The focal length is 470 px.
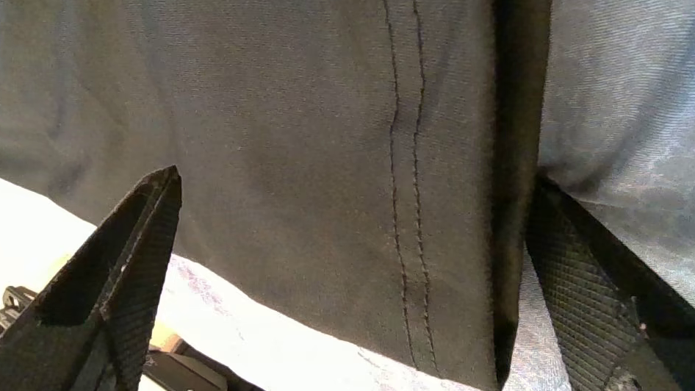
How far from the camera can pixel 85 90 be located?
17.9 cm

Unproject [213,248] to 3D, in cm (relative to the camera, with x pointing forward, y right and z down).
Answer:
(18.6, -5.2, 2.1)

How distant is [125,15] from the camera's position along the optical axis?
0.147 m

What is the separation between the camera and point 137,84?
6.38 inches

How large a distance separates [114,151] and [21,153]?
87 millimetres

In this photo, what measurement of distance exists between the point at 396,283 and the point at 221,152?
0.069 m

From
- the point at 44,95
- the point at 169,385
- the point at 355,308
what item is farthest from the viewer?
the point at 169,385

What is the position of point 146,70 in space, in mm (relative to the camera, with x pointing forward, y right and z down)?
(155, -66, -42)

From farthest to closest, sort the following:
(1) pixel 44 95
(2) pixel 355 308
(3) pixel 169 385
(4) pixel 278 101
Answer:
1. (3) pixel 169 385
2. (1) pixel 44 95
3. (2) pixel 355 308
4. (4) pixel 278 101

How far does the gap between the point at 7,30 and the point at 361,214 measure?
17.0 cm

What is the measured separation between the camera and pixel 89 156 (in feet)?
0.648

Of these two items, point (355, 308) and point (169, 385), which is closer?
point (355, 308)

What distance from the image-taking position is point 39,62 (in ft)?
0.614

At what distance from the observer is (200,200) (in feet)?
0.563

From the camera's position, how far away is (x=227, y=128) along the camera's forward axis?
14.6 cm

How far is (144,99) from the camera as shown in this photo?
0.538 feet

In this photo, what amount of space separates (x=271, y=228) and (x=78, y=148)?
103 mm

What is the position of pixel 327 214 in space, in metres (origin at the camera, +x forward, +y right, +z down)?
(0.145, -0.006, 0.006)

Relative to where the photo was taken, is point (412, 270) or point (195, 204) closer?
point (412, 270)

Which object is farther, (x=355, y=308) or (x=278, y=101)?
(x=355, y=308)

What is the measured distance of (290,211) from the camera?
153 mm

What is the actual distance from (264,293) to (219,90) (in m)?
0.083

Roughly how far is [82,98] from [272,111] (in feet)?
0.329
